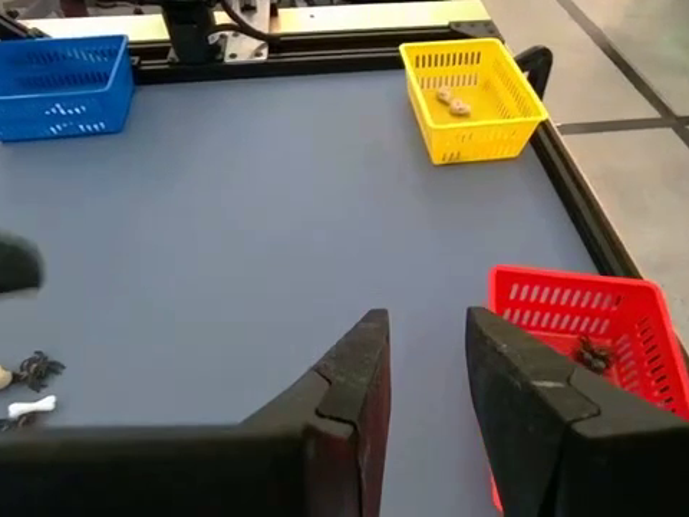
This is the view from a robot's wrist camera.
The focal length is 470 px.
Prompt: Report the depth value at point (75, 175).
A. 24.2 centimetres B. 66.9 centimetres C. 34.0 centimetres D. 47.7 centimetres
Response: D. 47.7 centimetres

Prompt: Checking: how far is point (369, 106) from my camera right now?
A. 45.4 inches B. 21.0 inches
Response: B. 21.0 inches

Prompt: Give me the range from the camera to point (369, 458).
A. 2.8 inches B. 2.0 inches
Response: A. 2.8 inches

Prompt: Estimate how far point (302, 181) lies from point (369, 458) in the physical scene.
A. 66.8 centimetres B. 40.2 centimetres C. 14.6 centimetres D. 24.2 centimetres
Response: B. 40.2 centimetres

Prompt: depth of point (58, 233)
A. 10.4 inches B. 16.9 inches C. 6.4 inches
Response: B. 16.9 inches

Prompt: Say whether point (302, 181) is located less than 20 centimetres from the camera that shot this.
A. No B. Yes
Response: A. No

